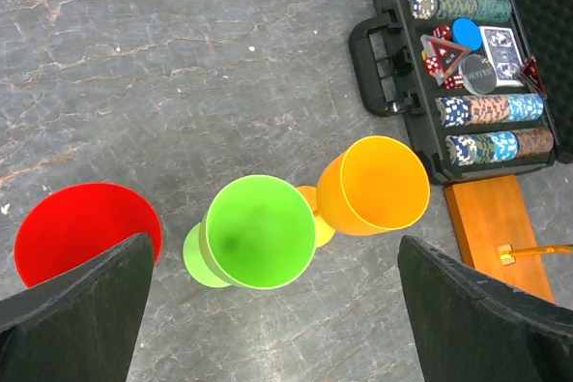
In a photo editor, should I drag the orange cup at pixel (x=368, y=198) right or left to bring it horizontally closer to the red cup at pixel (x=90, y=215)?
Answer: left
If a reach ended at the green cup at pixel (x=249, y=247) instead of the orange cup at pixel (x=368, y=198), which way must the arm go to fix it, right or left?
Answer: right
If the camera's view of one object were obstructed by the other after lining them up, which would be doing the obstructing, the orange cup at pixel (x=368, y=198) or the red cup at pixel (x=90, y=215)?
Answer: the red cup
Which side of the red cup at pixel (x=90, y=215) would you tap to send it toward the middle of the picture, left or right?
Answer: left
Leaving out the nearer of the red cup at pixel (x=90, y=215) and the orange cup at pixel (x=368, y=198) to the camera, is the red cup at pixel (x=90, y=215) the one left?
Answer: no
